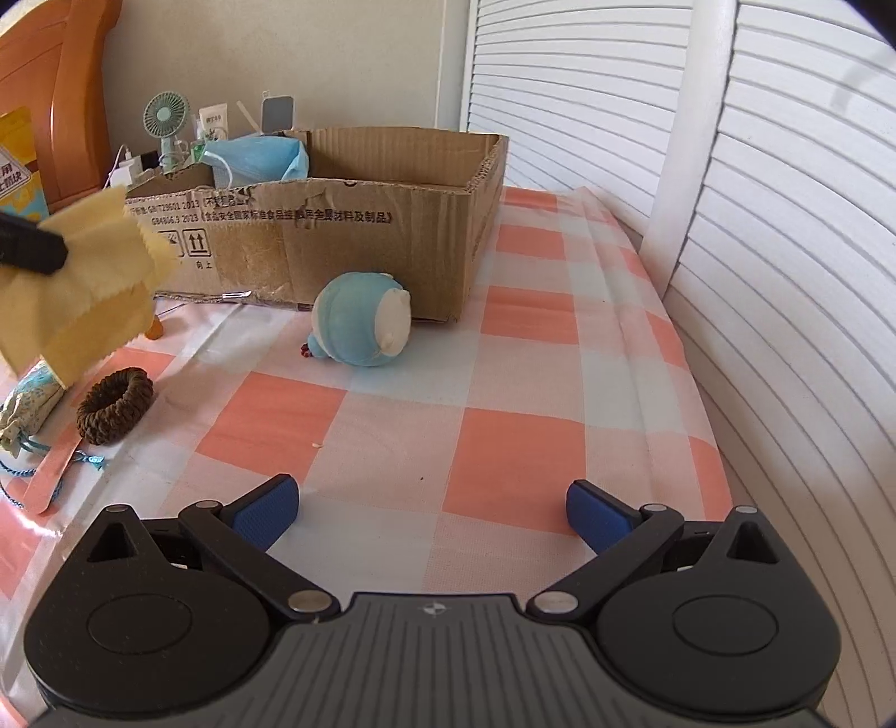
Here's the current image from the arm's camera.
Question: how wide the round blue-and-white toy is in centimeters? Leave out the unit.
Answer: 4.7

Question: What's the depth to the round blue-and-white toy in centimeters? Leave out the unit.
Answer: 17.9

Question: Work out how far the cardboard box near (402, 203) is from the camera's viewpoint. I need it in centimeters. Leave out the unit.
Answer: 18.2

